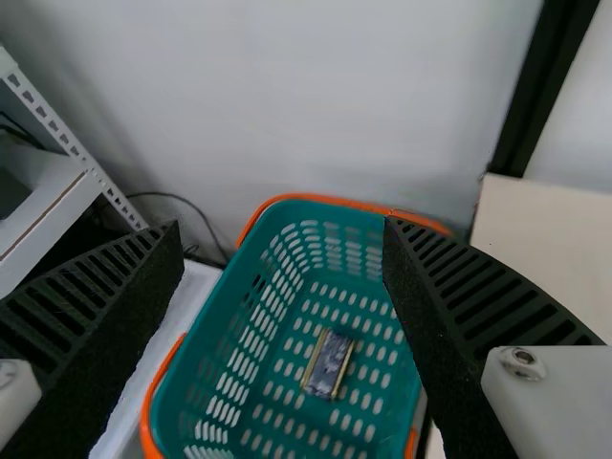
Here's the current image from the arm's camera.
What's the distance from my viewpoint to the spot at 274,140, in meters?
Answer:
0.657 m
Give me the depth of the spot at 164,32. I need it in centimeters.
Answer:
55.7 cm
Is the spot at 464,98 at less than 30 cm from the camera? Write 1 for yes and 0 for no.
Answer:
0
